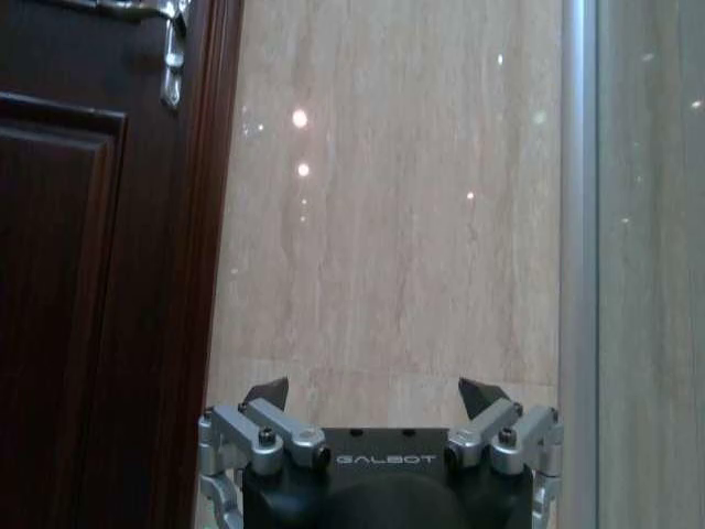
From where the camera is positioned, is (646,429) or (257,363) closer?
(257,363)

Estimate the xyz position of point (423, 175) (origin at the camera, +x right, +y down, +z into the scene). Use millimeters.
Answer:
(99, -105, 518)

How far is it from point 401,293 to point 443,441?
1.185 feet

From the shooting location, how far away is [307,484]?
12.0 cm

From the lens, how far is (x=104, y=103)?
1.818ft

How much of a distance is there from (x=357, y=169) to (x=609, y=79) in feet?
1.27

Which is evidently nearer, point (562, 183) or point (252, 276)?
point (252, 276)

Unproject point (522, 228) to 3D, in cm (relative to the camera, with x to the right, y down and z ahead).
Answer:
(25.1, -4.8, 53.4)

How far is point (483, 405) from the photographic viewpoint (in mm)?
172

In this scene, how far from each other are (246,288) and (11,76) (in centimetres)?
45.4

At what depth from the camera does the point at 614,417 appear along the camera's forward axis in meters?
0.51

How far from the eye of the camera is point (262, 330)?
1.532 ft

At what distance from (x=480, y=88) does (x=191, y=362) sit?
50.4cm

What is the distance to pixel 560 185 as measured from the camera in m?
0.55

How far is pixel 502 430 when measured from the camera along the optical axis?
13.9 centimetres

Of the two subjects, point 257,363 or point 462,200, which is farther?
point 462,200

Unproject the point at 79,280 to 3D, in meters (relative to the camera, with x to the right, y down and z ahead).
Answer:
(-0.416, 0.010, 0.529)

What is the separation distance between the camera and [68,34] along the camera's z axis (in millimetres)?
556

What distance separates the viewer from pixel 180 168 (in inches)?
18.19

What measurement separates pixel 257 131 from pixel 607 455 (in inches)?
23.08

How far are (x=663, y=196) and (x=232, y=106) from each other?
66.8cm
